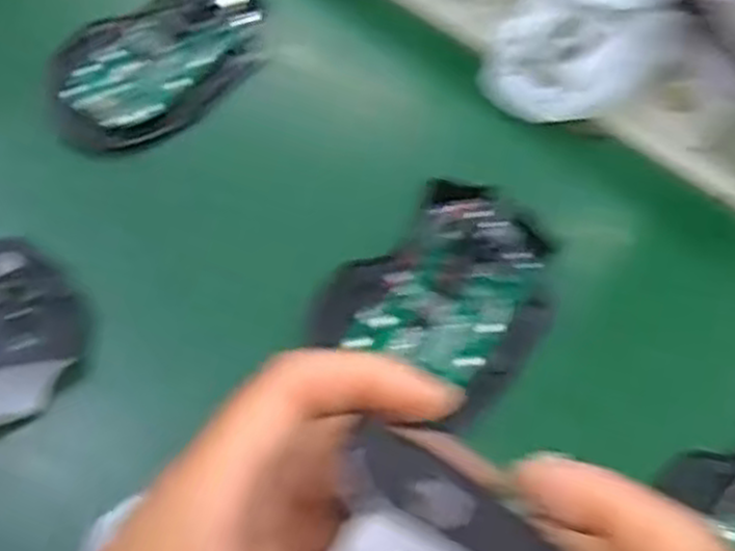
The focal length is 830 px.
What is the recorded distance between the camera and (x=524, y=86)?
377 millimetres

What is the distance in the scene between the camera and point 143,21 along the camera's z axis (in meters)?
0.37

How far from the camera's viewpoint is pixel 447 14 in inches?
16.43

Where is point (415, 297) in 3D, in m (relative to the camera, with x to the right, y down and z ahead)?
(0.017, 0.008, 0.327)

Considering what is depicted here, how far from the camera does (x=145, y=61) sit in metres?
0.36

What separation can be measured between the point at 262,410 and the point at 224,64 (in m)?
0.22

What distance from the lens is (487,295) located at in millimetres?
333

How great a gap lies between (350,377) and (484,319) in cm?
13.4

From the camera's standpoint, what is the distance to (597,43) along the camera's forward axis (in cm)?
37.4

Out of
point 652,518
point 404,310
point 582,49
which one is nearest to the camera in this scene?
point 652,518

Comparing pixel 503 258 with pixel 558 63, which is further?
pixel 558 63

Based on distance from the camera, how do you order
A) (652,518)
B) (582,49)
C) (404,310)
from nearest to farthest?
(652,518) → (404,310) → (582,49)

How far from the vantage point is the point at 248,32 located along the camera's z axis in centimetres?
38.0

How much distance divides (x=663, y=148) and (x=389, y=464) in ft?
0.83

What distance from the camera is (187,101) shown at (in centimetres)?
36.4

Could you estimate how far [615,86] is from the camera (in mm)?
380

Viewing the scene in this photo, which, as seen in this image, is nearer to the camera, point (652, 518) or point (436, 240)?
point (652, 518)

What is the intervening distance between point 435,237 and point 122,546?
0.19 metres

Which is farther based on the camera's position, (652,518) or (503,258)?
(503,258)

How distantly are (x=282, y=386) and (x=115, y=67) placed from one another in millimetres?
218

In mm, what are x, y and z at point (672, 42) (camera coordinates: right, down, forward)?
(132, -103, 379)

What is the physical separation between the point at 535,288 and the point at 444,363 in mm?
58

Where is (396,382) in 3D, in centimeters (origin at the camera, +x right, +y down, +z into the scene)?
(0.6, 2.6, 20.7)
